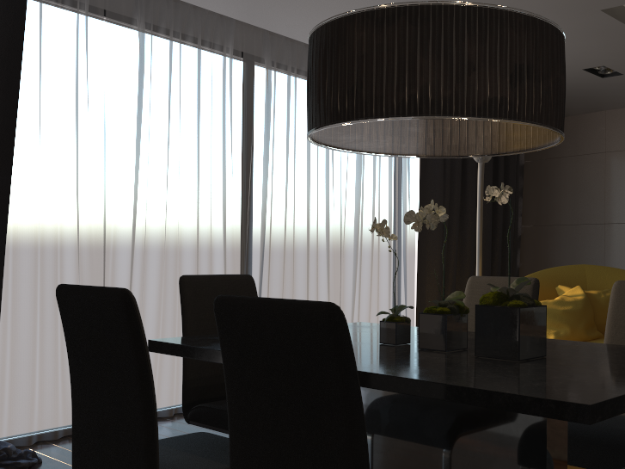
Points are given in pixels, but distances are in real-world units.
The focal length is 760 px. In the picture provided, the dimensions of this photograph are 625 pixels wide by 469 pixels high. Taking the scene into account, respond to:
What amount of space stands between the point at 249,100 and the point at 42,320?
6.93 ft

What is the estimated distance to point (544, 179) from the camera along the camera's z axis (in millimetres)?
7739

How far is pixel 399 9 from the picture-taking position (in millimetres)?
2008

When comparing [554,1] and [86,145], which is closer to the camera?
[554,1]

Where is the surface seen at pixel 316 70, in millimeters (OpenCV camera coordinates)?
(15, -477, 2222)

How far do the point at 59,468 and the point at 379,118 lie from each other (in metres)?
2.69

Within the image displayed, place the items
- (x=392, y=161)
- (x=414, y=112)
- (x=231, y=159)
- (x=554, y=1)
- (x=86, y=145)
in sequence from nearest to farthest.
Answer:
(x=414, y=112), (x=554, y=1), (x=86, y=145), (x=231, y=159), (x=392, y=161)

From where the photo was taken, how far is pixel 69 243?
4.44 meters

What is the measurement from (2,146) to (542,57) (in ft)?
9.64

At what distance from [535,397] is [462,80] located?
0.87 meters

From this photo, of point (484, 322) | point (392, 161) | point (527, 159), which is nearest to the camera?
point (484, 322)

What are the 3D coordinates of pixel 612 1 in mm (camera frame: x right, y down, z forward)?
(1688, -1314, 4135)

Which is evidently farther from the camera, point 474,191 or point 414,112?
point 474,191

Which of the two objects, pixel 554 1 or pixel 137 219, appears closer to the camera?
pixel 554 1

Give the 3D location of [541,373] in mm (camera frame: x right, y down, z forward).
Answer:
(565, 345, 1818)

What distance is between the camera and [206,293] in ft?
10.2

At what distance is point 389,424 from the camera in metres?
2.41

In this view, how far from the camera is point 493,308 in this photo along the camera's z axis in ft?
6.88

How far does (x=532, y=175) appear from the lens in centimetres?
788

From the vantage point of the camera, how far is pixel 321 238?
240 inches

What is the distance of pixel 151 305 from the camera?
4.86 m

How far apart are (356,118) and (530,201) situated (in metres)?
6.23

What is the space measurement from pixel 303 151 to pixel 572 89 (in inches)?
94.4
